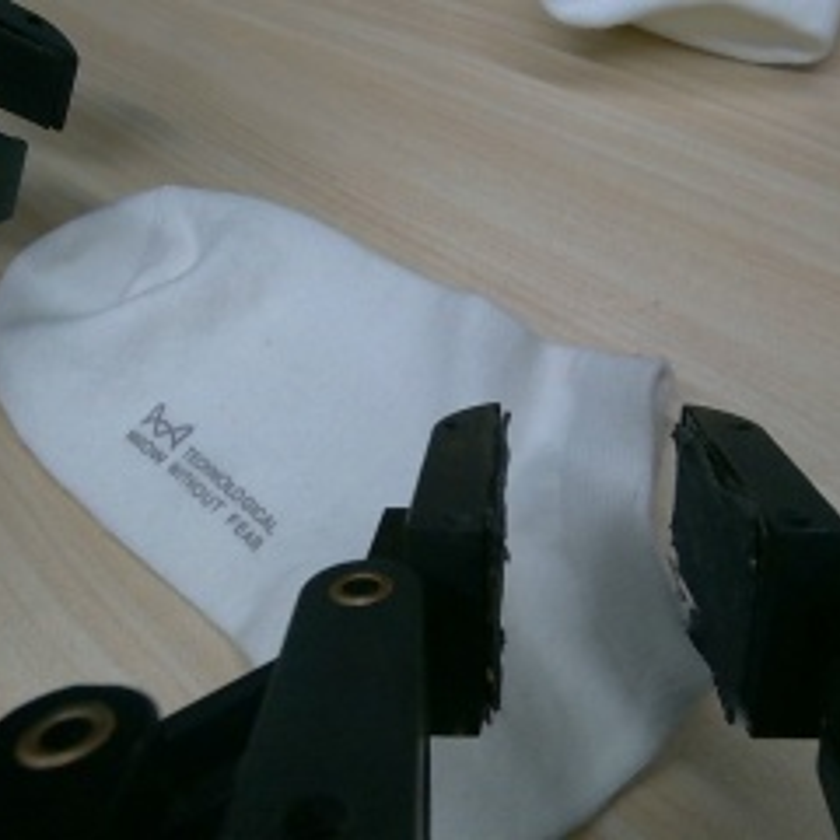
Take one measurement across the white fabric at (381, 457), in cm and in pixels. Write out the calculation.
Physical span: about 8.1 cm
Opposite edges: (226, 624), (510, 320)
Span in the image = sqrt((510 - 226)^2 + (624 - 320)^2) = 416 px
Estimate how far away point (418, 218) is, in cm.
18.1
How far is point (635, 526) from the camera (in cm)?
13.6
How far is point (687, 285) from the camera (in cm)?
16.1
